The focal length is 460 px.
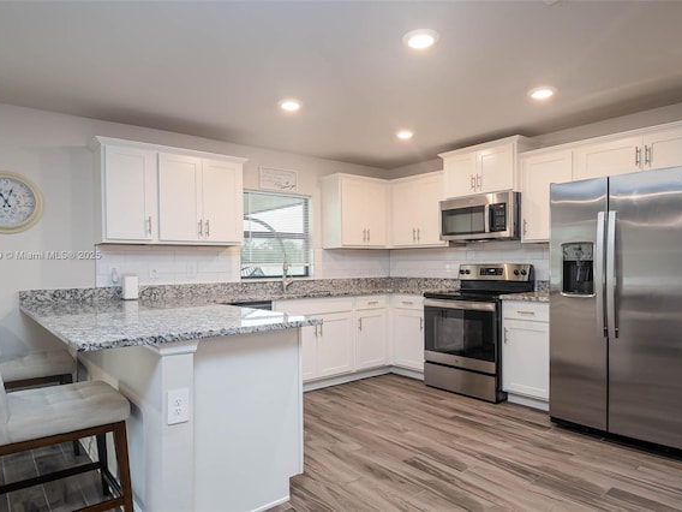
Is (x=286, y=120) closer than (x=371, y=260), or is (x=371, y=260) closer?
(x=286, y=120)

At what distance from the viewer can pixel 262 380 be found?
83.4 inches

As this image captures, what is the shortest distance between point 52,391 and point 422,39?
2.40 m

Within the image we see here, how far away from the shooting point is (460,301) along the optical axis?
160 inches

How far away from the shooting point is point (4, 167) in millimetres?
3185

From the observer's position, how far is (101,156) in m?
3.31

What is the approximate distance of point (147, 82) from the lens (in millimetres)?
2864

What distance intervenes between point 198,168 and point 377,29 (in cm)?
203

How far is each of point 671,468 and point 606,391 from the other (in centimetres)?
52

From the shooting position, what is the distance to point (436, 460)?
2.74 metres

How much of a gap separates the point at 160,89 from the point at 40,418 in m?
2.13

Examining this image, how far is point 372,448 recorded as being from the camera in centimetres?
292

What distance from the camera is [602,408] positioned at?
10.0ft

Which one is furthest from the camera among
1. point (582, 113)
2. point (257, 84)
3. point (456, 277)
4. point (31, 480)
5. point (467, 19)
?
point (456, 277)

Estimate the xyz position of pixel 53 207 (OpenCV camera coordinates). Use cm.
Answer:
(-213, -36, 337)

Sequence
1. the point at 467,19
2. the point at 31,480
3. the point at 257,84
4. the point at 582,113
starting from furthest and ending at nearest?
the point at 582,113
the point at 257,84
the point at 467,19
the point at 31,480

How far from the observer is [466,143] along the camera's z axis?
440 centimetres

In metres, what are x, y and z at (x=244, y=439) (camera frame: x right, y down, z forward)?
(-0.43, 0.82, 2.06)

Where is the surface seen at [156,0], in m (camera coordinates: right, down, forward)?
(-0.80, -1.11, 1.99)

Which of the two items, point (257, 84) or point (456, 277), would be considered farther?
point (456, 277)

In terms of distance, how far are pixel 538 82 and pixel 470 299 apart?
1807 millimetres

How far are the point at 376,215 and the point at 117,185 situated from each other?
266cm

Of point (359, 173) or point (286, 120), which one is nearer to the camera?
point (286, 120)
